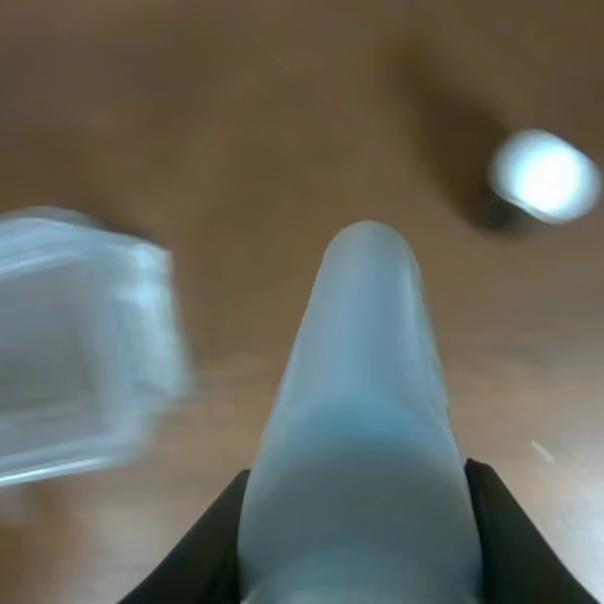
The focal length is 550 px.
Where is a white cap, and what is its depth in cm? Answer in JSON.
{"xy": [546, 177], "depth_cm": 32.7}
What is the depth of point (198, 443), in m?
0.38
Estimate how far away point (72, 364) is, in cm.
38.5
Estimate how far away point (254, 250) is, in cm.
36.0
